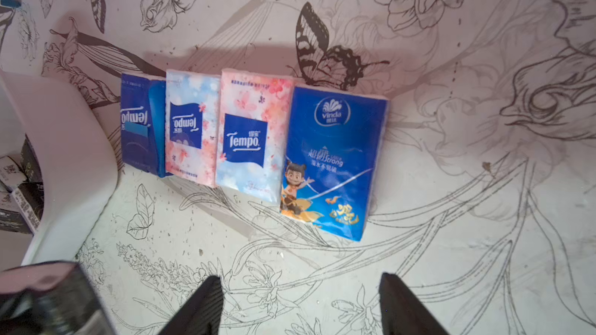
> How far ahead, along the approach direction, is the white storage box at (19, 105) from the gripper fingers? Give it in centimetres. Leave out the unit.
14.3
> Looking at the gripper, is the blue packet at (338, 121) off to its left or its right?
right
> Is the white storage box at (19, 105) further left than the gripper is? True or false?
true
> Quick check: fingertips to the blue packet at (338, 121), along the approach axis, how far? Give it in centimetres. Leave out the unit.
6.3
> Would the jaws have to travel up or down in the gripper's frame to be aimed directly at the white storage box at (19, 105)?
up
